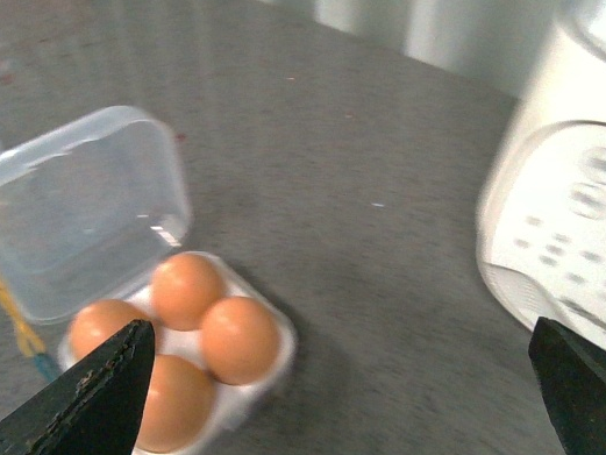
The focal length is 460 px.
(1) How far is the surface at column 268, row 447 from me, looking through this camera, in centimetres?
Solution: 24.3 cm
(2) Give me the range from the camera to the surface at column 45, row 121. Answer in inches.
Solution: 19.0 in
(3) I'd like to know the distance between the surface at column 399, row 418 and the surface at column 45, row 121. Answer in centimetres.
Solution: 45.2 cm
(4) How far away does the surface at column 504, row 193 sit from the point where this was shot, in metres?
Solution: 0.236 m
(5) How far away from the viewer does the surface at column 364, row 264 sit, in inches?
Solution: 13.0 in
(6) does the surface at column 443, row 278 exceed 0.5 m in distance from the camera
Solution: no
